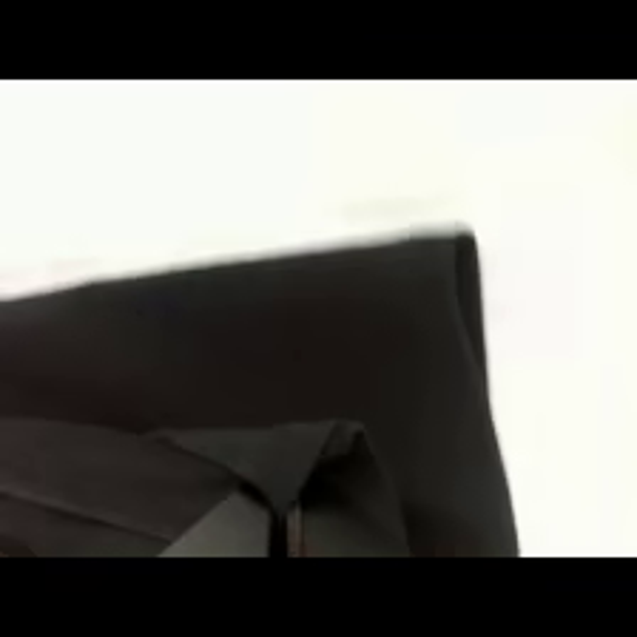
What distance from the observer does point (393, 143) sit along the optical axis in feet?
0.625

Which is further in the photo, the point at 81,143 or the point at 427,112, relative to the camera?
the point at 81,143

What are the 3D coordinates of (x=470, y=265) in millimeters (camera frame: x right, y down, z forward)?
(55, -25, 185)

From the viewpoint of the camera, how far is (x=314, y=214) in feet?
0.693

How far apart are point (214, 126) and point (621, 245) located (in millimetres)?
135

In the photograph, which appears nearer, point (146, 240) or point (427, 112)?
point (427, 112)

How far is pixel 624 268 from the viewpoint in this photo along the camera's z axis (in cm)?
16.3

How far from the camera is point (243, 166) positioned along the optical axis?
223mm

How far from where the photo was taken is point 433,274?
19.2cm

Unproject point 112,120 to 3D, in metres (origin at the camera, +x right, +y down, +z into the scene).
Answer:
(-0.064, -0.091, 0.254)

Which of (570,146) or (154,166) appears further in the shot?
(154,166)

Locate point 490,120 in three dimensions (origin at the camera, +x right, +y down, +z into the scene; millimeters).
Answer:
(57, -62, 173)

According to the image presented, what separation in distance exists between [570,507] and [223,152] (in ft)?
0.519

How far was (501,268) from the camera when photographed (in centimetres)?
18.0

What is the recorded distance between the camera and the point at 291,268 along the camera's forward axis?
21.6 cm

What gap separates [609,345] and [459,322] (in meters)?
0.040

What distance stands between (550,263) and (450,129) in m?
0.046

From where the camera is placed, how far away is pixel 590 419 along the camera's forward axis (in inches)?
6.96

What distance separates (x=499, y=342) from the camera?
0.609 feet

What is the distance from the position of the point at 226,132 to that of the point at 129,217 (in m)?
0.060
